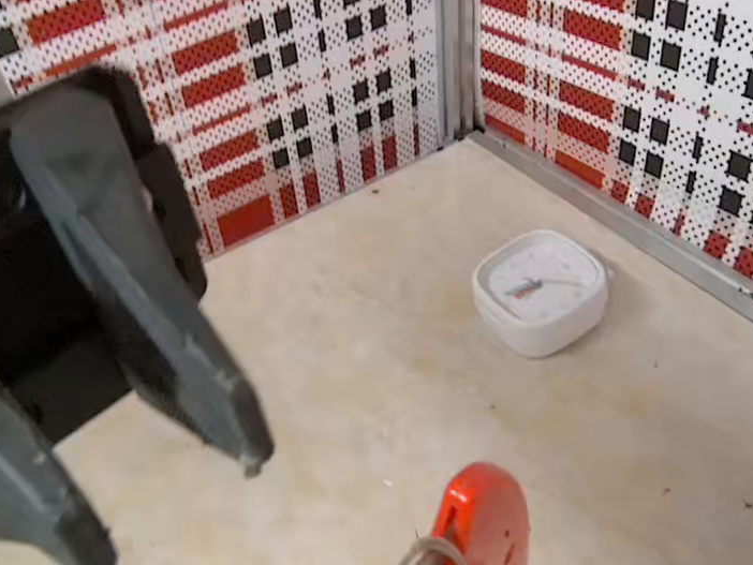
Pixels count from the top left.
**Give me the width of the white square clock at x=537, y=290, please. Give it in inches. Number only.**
4.0

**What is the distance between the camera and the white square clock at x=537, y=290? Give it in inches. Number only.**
23.1

